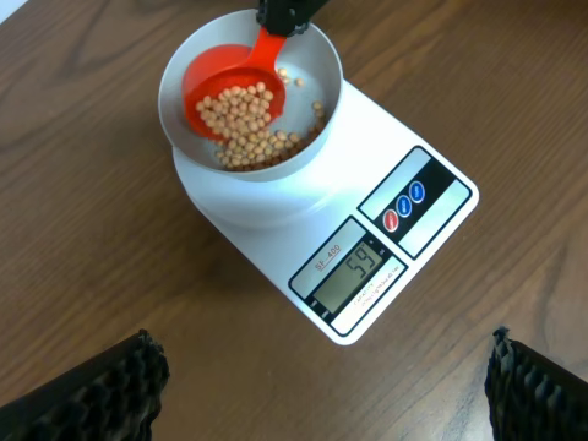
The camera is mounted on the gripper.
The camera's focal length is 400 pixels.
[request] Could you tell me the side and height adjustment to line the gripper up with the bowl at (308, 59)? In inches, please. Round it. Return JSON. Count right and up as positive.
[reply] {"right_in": -1, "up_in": 2}
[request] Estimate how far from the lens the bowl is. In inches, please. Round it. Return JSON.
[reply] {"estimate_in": 11}
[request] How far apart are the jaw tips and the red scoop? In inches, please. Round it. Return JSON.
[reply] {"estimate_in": 8}
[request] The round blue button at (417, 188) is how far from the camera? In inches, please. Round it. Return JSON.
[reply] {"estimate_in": 11}
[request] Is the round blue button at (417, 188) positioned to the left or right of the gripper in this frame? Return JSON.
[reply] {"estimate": "right"}
